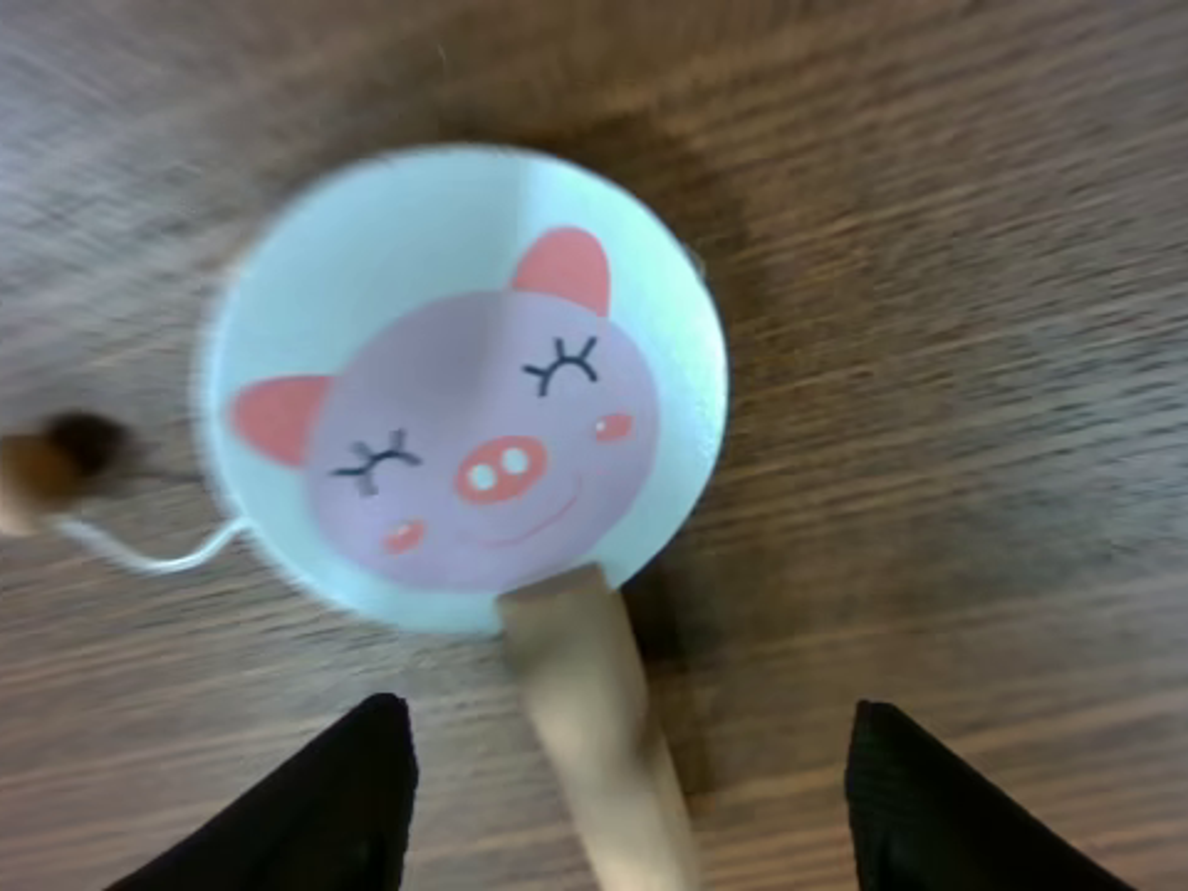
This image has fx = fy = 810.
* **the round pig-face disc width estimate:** 1.9 inches
